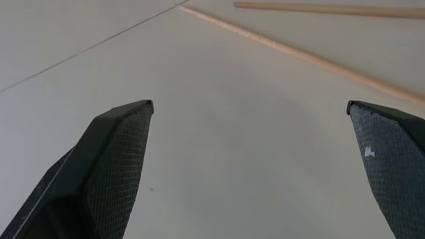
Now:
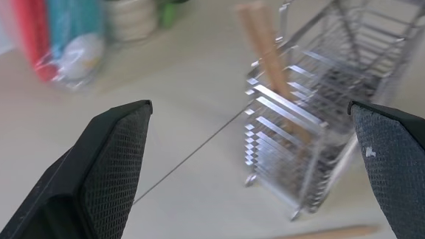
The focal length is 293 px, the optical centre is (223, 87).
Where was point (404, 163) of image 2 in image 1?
on the gripper
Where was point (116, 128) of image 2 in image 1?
on the gripper
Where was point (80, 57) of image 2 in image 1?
out of view
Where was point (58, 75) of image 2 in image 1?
out of view
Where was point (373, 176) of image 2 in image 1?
on the gripper
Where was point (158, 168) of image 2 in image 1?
out of view
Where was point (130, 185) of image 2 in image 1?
on the gripper
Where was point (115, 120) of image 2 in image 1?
on the gripper
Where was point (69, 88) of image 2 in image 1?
out of view
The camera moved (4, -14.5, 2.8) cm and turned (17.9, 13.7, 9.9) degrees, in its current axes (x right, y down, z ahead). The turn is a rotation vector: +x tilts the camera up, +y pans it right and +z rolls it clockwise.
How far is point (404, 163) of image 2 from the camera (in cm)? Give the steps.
Match in image 1: it moves with the camera, so can't triangulate
Estimated depth ≈ 7.2 cm
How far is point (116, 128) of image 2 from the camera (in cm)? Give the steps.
Match in image 1: it moves with the camera, so can't triangulate
Estimated depth ≈ 7.4 cm
